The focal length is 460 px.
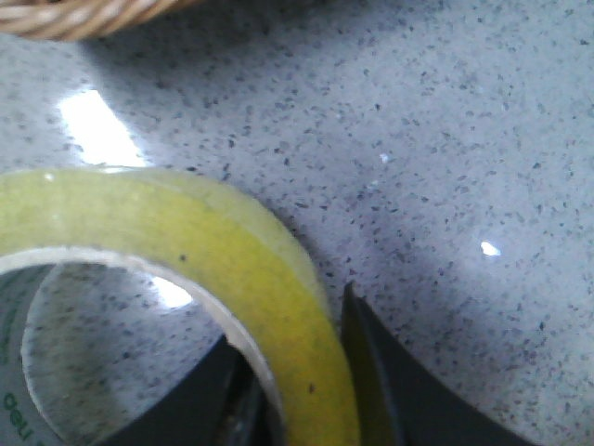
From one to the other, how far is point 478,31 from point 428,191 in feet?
0.216

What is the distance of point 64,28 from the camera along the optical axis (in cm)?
10.5

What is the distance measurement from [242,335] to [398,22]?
0.465 ft

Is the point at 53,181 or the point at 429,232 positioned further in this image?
the point at 429,232

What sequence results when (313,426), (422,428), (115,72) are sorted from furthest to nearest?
(115,72)
(313,426)
(422,428)

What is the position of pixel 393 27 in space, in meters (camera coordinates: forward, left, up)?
(0.177, -0.038, 0.071)

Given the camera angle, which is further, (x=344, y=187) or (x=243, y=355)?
(x=344, y=187)

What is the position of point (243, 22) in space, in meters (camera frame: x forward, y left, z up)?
(0.173, 0.019, 0.071)

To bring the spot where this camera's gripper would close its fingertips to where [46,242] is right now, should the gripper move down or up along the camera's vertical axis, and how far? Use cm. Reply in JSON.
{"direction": "up", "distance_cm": 2.7}

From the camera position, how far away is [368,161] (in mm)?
174

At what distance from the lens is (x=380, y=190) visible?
0.174 meters

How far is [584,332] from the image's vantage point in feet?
0.581

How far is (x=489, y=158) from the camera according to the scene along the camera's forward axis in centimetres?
17.8

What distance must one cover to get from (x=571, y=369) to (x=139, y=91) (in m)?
0.193

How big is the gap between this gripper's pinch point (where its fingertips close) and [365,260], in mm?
62

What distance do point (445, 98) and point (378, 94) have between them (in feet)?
0.087

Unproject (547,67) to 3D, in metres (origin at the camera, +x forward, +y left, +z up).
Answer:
(0.181, -0.099, 0.057)

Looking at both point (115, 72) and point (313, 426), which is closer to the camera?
point (313, 426)

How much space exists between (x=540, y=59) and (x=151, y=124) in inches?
5.98

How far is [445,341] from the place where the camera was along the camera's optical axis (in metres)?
0.173

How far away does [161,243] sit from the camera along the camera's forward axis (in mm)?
83

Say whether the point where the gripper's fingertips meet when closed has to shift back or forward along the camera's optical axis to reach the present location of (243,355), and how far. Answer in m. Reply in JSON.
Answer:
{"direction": "back", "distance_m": 0.028}

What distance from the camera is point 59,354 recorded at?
16.3 cm

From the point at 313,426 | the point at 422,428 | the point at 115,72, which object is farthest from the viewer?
the point at 115,72

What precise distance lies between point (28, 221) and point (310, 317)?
54mm

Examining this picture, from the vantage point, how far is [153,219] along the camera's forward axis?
83mm

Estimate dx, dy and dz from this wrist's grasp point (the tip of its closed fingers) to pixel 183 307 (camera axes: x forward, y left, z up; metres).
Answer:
(0.050, 0.043, -0.003)
